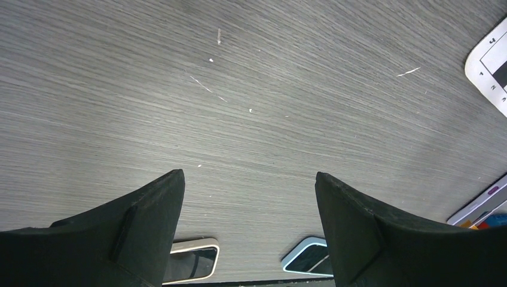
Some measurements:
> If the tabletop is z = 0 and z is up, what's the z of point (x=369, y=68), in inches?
0.0 in
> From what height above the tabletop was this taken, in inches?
7.5 in
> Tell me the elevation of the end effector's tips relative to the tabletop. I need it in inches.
3.4 in
